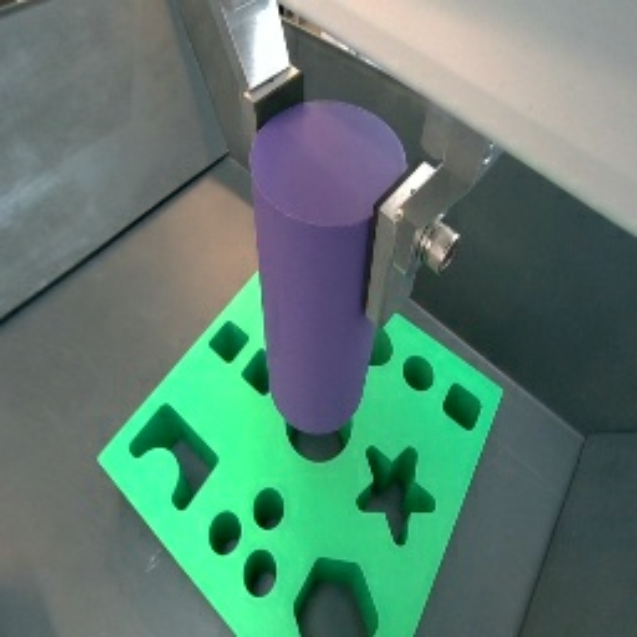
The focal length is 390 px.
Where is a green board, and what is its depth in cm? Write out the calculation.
Pixel: (257, 523)
Opposite edges: (139, 409), (452, 526)
Span in pixels = sqrt((452 - 139)**2 + (526 - 409)**2) = 334 px
Actual span ~ 24.2 cm
Depth = focal length * actual span / span in pixels = 390 * 24.2 / 334 = 28.3 cm
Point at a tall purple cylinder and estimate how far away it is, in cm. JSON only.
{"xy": [319, 170], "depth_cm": 12.1}
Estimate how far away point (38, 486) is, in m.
0.324
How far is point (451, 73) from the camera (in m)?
0.073
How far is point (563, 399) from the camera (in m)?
0.355
